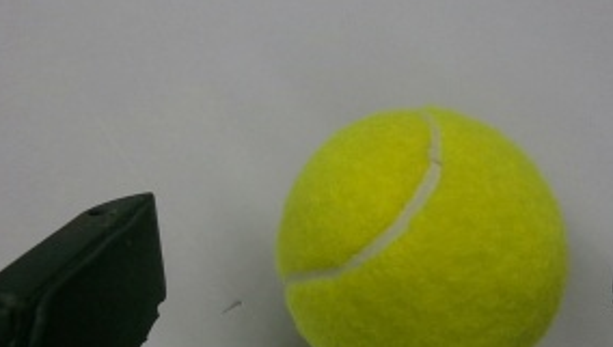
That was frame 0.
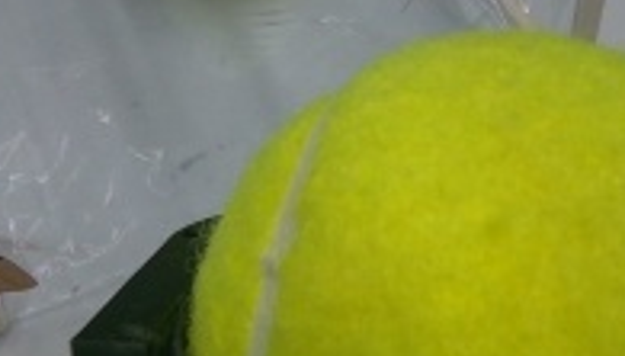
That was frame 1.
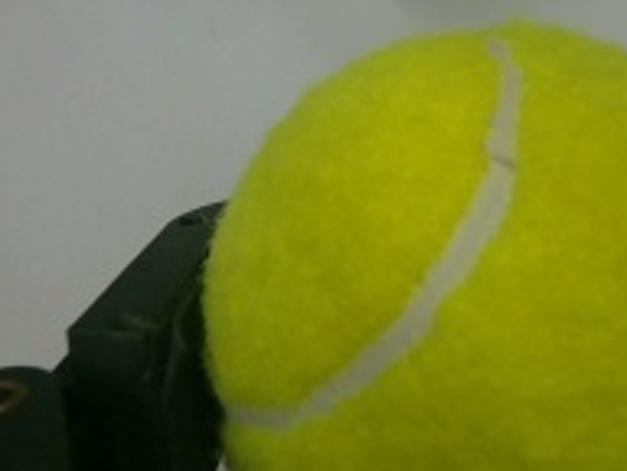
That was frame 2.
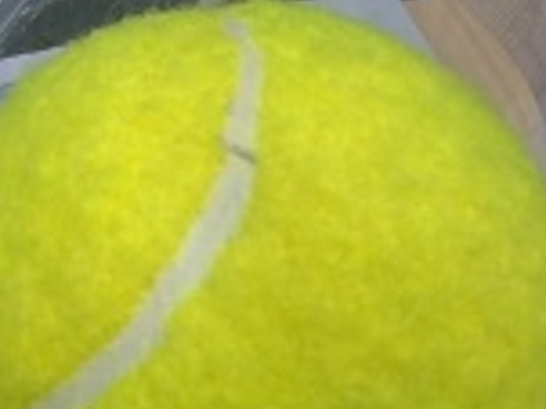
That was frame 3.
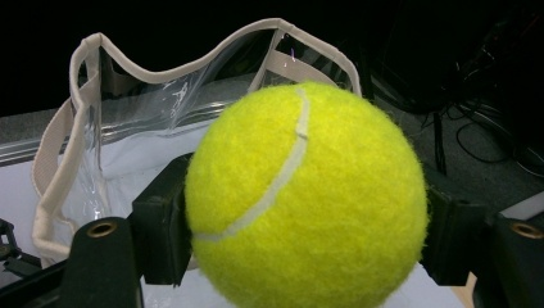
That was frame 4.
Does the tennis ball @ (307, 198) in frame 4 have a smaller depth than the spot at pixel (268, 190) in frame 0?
Yes
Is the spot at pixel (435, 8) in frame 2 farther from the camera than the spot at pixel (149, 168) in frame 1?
No
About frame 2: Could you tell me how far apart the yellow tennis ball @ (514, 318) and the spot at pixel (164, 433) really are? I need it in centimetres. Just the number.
3.7
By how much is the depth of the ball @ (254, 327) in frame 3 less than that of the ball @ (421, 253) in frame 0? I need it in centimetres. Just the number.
2.5
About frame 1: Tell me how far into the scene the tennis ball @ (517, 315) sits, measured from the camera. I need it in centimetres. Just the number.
5.2
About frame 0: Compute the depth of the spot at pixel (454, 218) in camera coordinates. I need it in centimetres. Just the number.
8.1
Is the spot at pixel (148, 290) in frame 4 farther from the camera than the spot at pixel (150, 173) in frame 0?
Yes
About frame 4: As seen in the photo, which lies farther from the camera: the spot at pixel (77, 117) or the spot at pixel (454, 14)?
spot at pixel (454, 14)
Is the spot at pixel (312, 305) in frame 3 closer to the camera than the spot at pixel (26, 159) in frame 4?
Yes
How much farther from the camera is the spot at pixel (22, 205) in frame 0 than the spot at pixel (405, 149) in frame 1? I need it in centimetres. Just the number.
10.6
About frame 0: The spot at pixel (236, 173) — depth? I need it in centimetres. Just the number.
16.5
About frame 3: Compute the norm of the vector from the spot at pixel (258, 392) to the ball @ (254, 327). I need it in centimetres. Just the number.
0.4
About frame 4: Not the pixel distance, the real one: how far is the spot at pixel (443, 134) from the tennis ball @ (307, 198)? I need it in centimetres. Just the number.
165.4
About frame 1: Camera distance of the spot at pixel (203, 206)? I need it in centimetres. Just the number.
27.9
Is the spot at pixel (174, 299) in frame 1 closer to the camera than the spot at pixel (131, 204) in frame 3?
No
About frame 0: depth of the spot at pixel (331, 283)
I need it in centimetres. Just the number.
8.8
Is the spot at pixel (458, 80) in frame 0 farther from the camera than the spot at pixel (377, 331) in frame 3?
Yes
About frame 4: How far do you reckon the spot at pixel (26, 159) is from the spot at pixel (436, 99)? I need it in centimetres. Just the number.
194.2
